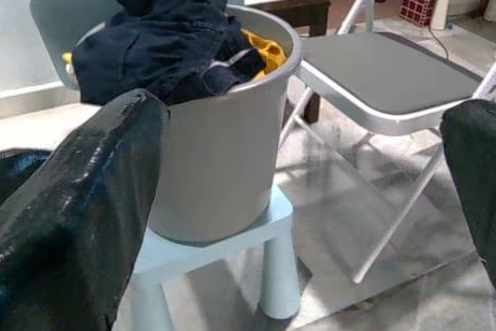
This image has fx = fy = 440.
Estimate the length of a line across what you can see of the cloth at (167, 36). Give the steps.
Physical span ≈ 23.6 cm
Opposite edges: (72, 57), (237, 21)
Apparent span = √((237 - 72)² + (57 - 21)²) = 169 px
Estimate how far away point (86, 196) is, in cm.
6.3
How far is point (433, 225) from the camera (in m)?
1.139
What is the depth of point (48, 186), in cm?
6.4
